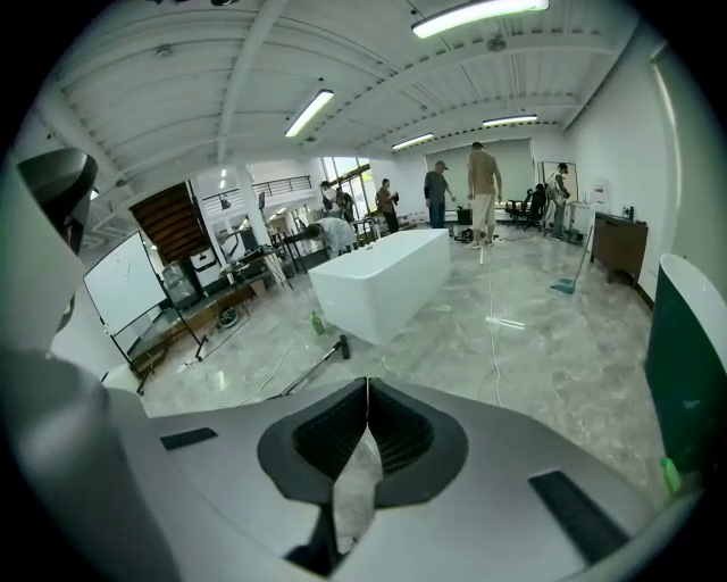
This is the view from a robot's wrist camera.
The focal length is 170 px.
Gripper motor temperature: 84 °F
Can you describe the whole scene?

A wide, bright room has a shiny marbled floor, a white beamed ceiling and long ceiling lights. A white tub stands near the middle, with several people behind it and a whiteboard on a stand to the left. A dark green tub is at the right edge, and the gripper fills the bottom of the view.

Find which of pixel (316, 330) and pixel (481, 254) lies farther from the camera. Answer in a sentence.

For pixel (316, 330) versus pixel (481, 254), the deeper object is pixel (481, 254).

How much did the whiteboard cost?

The photo can't tell me that.

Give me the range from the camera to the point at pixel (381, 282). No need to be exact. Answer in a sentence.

Relative to the camera, the point at pixel (381, 282) sits at a depth of 4 feet.

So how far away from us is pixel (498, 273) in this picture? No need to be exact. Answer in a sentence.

Looking through the camera, pixel (498, 273) is about 6 feet away.

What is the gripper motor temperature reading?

The gripper motor temperature reads 84 °F.

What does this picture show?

It is a fisheye view, with a gripper in the foreground, of a large bright room where several people are standing or working near a white bathtub.

